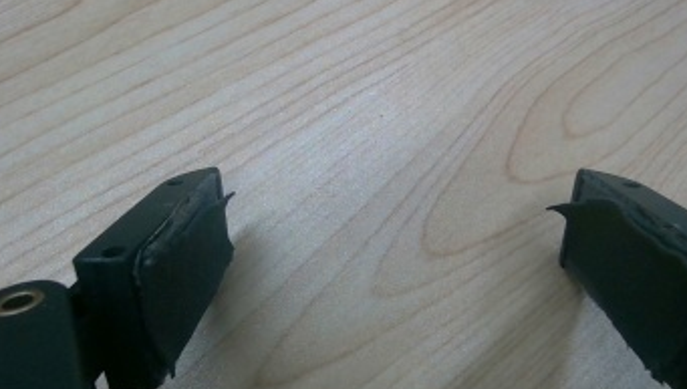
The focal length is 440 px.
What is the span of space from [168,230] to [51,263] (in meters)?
0.053

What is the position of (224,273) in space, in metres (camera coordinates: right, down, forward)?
(-0.027, 0.018, 0.102)

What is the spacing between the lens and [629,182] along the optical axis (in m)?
0.079

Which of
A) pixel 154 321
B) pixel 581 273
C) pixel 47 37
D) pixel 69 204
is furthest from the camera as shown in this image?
pixel 47 37

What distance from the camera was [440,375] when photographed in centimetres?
9.0

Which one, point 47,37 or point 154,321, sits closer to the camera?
point 154,321

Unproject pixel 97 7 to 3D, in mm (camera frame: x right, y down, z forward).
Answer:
(-77, -59, 141)

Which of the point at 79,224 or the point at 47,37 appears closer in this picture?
the point at 79,224

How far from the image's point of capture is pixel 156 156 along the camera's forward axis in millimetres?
116

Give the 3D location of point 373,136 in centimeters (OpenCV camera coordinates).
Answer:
(0.8, -1.5, 11.6)

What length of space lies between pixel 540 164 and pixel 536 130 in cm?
1.1

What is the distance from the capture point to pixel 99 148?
118 millimetres

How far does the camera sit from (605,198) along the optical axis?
0.076m

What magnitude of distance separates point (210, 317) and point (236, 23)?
0.088 meters

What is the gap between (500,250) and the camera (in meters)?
0.101

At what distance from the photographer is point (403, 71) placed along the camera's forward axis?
12.5 cm

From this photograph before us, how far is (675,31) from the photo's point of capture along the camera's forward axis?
129mm

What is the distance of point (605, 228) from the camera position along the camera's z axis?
0.245ft

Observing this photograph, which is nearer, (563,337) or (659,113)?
(563,337)

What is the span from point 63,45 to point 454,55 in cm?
11.6

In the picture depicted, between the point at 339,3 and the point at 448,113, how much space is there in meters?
0.052

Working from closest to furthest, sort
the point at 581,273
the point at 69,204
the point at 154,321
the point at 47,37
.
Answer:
the point at 154,321 → the point at 581,273 → the point at 69,204 → the point at 47,37

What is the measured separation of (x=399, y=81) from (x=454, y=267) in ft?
0.181
